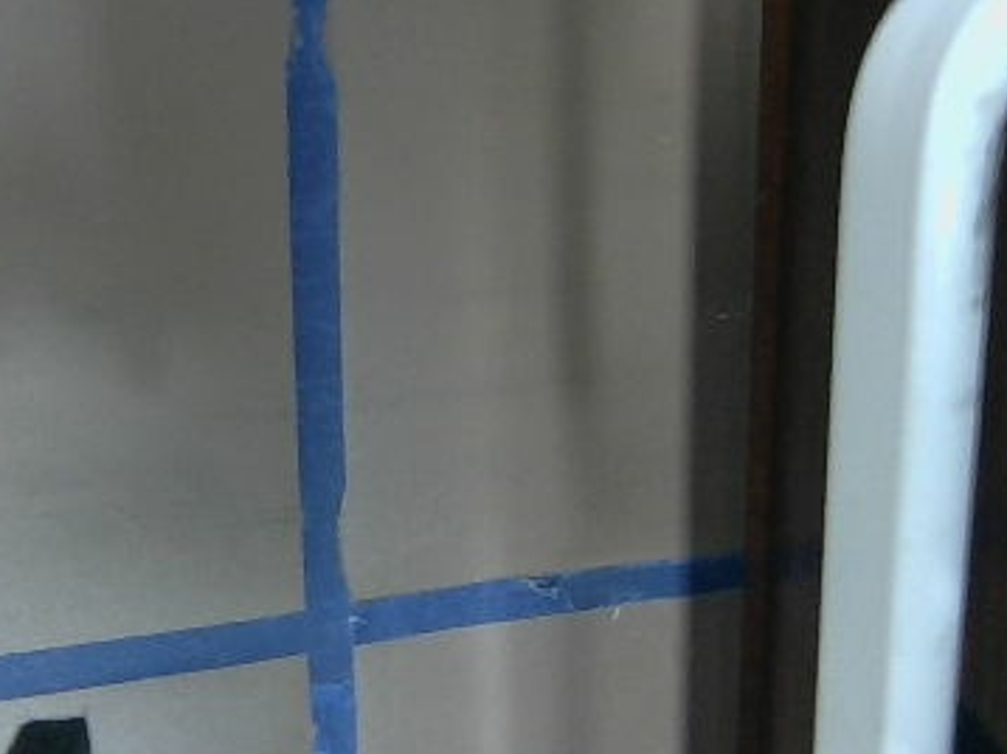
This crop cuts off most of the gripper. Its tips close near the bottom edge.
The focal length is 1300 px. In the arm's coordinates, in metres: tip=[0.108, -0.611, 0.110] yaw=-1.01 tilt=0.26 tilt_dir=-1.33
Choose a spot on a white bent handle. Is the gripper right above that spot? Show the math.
White bent handle: at (963, 35)
Going straight down, the gripper lands at: (303, 445)
Error right in the image ≈ 0.047 m
Error up in the image ≈ 0.085 m
Image right, in the arm's axes = (cos(yaw), sin(yaw)) = (cos(-1.01), sin(-1.01)) = (0.532, -0.847)
Image up, in the arm's axes = (-sin(yaw), cos(yaw)) = (0.847, 0.532)
Move = error right × image right + error up × image up = 0.047 × (0.532, -0.847) + 0.085 × (0.847, 0.532) = (0.097, 0.005) m
Goal = tip + move = (0.108, -0.611) + (0.097, 0.005) = (0.205, -0.606) m
Distance to move = √(0.097² + 0.005²) = 0.097 m
Lined up (within 0.02 m)? 0.097 ≥ 0.02, so no
